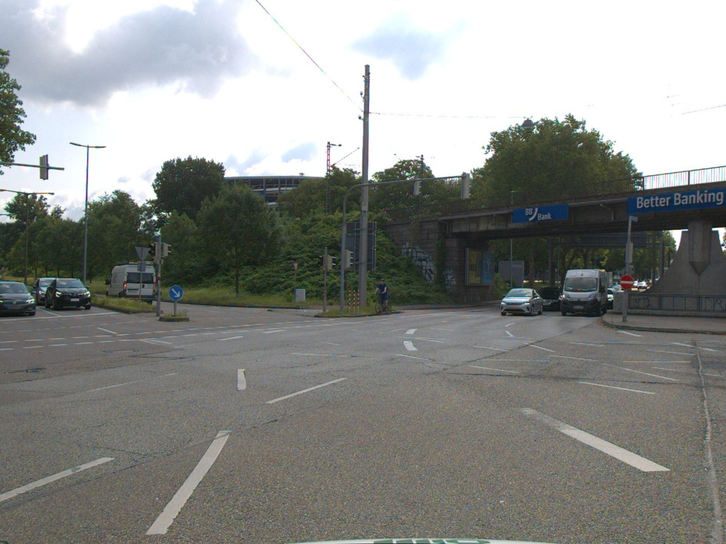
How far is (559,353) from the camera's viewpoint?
20.2m

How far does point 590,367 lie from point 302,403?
7.74 m

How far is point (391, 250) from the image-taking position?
208 ft

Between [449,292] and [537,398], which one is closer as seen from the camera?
[537,398]

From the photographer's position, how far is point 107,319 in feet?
137

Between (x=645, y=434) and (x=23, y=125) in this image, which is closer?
(x=645, y=434)

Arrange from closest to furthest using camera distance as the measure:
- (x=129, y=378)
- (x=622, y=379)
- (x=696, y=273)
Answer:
(x=622, y=379), (x=129, y=378), (x=696, y=273)

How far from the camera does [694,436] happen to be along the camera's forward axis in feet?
25.4

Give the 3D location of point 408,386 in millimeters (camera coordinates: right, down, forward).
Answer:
(789, 1900, 12663)

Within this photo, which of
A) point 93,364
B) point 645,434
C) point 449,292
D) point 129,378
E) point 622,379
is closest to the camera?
point 645,434

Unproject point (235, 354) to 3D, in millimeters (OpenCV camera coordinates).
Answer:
(-3581, 2227, 20865)

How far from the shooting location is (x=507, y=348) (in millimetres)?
22371

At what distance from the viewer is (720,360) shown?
17852 millimetres

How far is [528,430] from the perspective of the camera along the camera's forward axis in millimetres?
8192

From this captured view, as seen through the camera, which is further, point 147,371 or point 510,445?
point 147,371

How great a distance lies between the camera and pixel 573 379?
13.5m

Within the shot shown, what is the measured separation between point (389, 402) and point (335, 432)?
101 inches

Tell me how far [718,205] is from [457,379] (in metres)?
28.2

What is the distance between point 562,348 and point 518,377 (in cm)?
864

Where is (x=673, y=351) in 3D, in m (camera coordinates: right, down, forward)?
(8.96, 2.17, 20.79)

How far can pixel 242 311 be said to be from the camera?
5308 cm

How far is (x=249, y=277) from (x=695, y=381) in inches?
2253

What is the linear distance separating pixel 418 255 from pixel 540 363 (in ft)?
141
